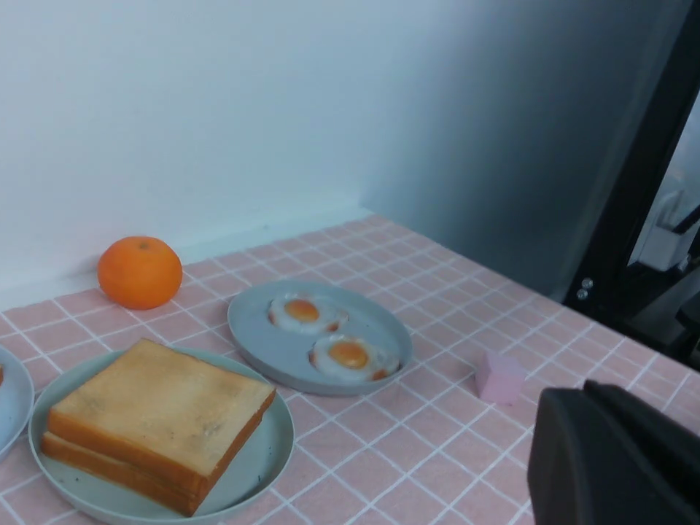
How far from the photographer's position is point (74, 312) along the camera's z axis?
1.986 feet

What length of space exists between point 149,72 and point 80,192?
0.130m

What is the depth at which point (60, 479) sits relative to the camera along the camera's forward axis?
0.418m

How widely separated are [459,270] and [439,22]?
345 mm

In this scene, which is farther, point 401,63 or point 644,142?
point 644,142

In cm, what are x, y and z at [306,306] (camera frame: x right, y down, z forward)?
(-4.6, 4.6, 68.7)

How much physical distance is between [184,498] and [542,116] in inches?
44.56

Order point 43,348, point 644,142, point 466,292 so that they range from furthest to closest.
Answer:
point 644,142, point 466,292, point 43,348

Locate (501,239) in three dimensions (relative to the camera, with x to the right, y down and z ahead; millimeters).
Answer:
(333, -50, 1465)

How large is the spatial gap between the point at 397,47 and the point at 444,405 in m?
0.495

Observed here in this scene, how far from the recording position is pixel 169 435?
42.5cm

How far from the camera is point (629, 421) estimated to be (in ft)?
0.339

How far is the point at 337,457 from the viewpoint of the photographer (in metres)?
0.522

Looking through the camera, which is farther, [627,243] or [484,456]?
[627,243]

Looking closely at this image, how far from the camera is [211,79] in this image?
0.668 meters

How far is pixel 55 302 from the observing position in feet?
2.001

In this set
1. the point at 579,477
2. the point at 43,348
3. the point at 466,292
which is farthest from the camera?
the point at 466,292

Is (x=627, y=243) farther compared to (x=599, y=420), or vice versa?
(x=627, y=243)

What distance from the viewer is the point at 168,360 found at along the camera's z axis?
0.505m

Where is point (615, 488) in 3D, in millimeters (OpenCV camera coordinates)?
(35, 30, 88)

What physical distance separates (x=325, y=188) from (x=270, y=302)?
258 millimetres

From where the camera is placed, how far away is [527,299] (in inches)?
35.30

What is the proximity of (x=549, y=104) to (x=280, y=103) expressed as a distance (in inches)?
29.66
